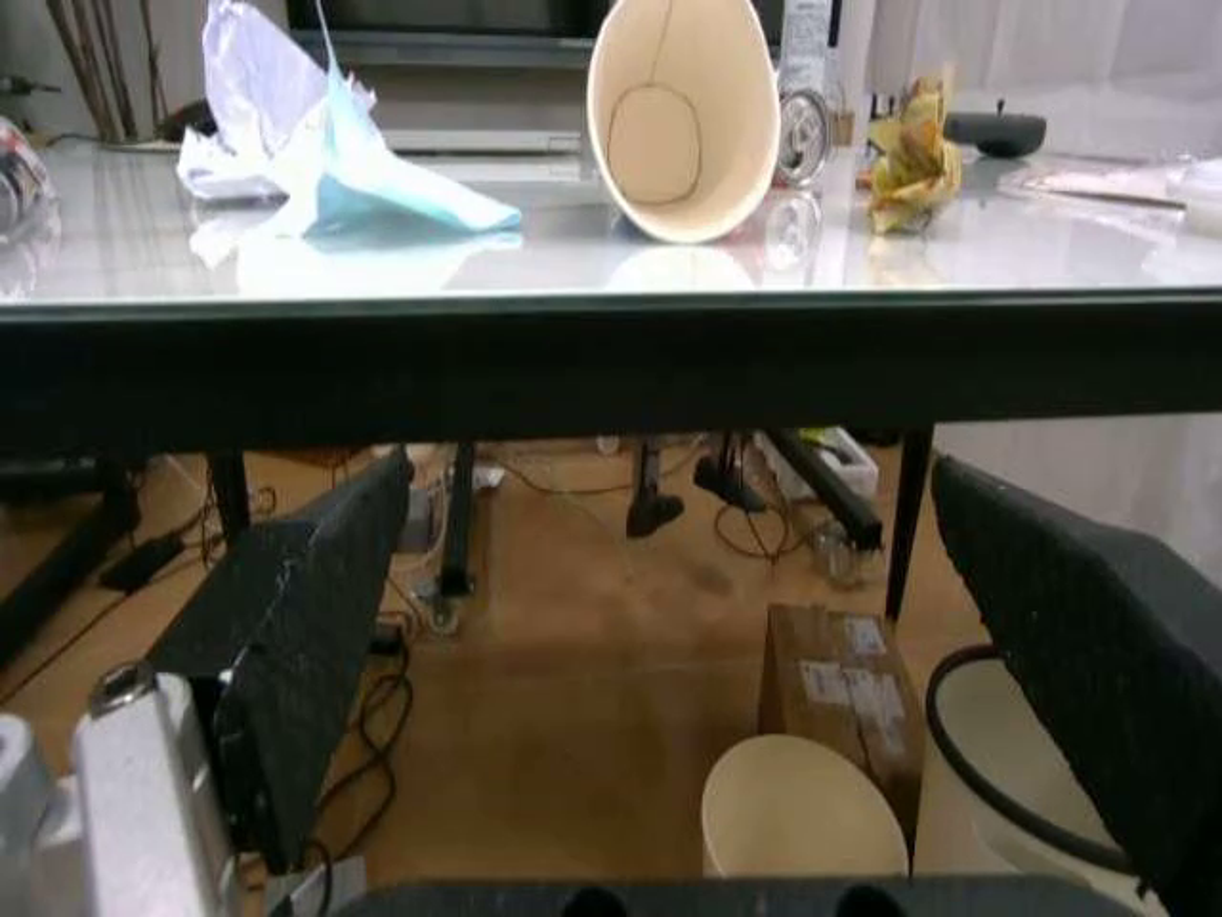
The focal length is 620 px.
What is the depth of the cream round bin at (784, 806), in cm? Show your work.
Real size ~ 21.7 cm
Opposite edges: (703, 806), (888, 806)
Size in pixels = 888 - 703 = 185 px
Depth = focal length * real size / size in pixels = 620 * 21.7 / 185 = 72.7 cm
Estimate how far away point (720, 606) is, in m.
1.440
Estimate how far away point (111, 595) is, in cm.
138.9
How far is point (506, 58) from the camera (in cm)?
221.8
